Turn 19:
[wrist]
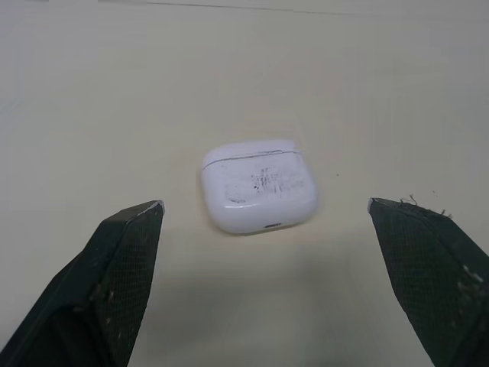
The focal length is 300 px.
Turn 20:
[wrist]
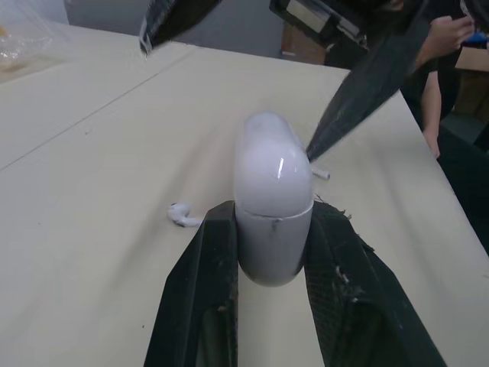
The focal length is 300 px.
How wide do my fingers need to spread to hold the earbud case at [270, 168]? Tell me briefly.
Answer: From the image, the width of the earbud case at [270, 168] is estimated at 1.9 cm.
